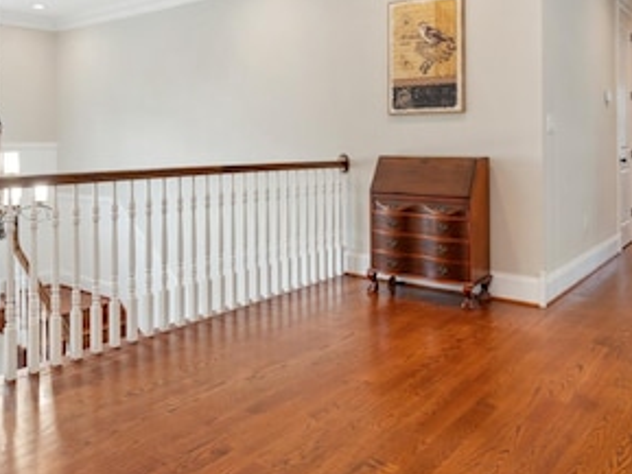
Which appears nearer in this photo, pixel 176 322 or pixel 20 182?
pixel 20 182

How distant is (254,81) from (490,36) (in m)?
2.10

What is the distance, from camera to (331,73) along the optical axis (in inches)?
199

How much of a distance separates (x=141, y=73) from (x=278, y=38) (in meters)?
1.87

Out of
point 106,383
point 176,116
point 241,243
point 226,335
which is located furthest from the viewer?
point 176,116

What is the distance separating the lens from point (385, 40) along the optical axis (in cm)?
475

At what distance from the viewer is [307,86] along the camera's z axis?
522 centimetres

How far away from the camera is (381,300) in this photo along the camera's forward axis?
443cm

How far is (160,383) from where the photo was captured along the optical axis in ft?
9.34

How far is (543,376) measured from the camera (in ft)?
10.3

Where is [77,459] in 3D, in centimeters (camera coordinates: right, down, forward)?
(-81, 74, 217)

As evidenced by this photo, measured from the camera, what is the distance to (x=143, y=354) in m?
3.20

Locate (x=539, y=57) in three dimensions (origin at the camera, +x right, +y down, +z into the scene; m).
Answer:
(1.42, -1.18, 4.20)

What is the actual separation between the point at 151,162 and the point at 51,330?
3791mm

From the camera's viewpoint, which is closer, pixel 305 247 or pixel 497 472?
pixel 497 472

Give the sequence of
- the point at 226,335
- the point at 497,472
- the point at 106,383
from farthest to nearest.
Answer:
1. the point at 226,335
2. the point at 106,383
3. the point at 497,472

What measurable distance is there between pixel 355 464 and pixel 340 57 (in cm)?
350

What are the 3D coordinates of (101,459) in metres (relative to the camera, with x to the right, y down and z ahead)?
(-0.73, 0.74, 2.18)

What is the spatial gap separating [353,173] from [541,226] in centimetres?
141

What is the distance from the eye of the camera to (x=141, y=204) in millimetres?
6261

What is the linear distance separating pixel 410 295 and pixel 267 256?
101 centimetres

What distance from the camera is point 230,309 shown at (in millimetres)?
4091

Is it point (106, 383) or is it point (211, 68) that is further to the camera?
point (211, 68)
